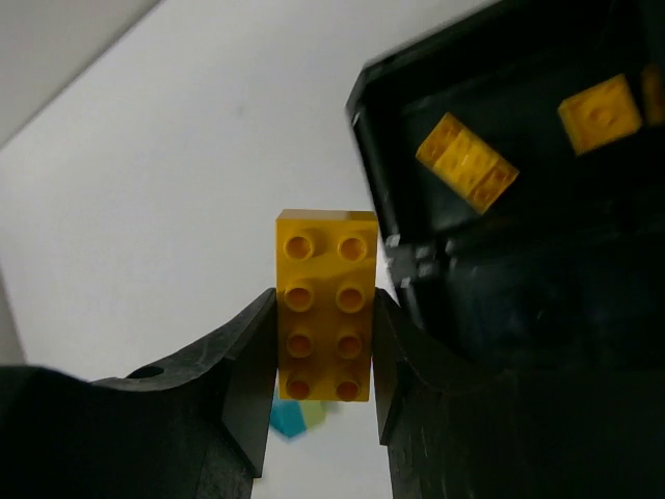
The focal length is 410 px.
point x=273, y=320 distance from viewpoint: 5.0 in
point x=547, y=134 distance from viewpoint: 10.2 in
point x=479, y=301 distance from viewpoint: 11.7 in
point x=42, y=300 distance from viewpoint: 24.5 in
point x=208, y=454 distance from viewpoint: 2.7 in
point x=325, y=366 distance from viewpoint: 5.2 in
